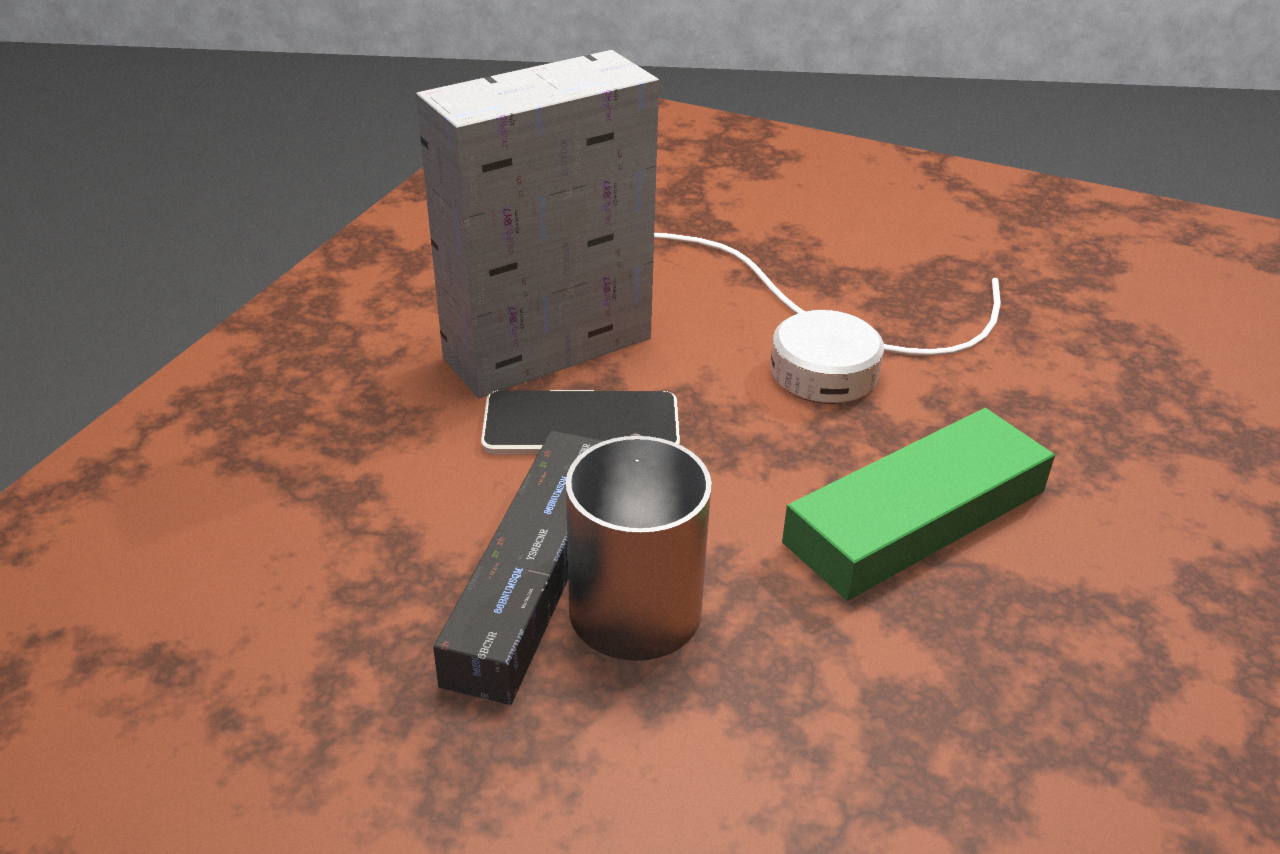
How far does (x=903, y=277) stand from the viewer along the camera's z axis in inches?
41.43

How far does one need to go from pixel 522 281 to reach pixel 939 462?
32.1 centimetres

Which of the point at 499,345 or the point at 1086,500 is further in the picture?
the point at 499,345

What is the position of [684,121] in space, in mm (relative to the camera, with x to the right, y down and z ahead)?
(49, -334, 1299)

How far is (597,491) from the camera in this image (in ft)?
2.348

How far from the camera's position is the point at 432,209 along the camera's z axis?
0.851 meters

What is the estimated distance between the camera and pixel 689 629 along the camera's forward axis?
71.1 cm

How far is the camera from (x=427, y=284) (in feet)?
3.370

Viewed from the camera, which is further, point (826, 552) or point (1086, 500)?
point (1086, 500)

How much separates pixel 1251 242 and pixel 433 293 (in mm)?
759

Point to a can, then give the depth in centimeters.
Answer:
(826,356), 89.4 centimeters

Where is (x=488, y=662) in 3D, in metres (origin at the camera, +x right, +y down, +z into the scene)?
(-0.084, 0.131, 0.658)

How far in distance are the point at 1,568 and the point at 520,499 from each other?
1.088ft

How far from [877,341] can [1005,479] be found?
0.560 ft

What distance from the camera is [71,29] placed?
322.0 cm

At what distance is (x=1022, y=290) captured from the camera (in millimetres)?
1039

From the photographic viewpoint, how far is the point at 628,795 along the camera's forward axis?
0.633 metres

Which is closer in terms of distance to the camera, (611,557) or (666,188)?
(611,557)
